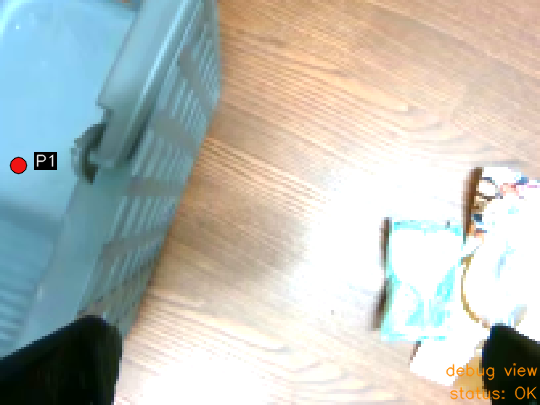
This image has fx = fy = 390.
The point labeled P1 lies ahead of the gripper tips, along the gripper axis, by 28.0 cm.
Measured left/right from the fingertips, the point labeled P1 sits 26.8 cm left.
